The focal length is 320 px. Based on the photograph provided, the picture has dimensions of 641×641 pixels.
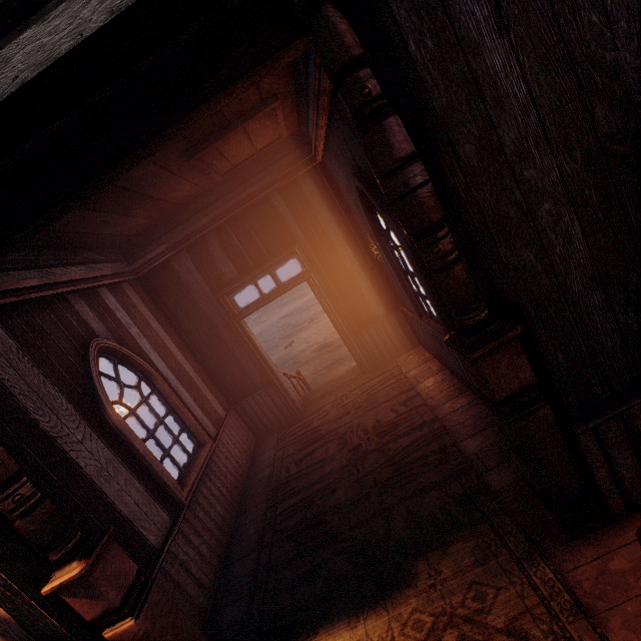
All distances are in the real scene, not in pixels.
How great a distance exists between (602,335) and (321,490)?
3406 mm

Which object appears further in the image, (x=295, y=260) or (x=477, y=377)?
(x=295, y=260)

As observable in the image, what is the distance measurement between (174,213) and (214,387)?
3.20 meters

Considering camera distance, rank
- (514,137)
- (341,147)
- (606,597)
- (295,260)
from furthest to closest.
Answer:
(295,260) → (341,147) → (606,597) → (514,137)

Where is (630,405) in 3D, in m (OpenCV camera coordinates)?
(1.95, 0.53, 2.02)

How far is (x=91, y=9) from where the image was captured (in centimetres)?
140

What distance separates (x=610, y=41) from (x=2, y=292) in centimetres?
502

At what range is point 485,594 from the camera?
2254 millimetres

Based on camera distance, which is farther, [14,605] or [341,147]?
[341,147]

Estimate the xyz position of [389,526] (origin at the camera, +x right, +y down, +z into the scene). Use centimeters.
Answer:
(67, 200, 311)

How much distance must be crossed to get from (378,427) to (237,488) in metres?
2.44

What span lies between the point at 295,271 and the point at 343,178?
1130 inches

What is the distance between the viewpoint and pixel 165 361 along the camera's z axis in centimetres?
518

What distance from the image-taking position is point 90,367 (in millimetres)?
3678

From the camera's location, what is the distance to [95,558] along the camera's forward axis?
2.34 meters

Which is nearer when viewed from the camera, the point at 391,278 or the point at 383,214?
the point at 383,214

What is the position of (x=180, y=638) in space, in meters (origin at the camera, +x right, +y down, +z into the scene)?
(-1.12, 2.56, 2.58)

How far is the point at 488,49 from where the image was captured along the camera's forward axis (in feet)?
5.16

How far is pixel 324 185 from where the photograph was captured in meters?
5.43

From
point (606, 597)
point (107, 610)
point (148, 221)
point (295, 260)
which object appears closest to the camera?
point (606, 597)

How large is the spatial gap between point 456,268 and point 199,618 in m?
4.16

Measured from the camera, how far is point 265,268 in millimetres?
5668

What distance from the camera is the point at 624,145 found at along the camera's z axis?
5.57ft
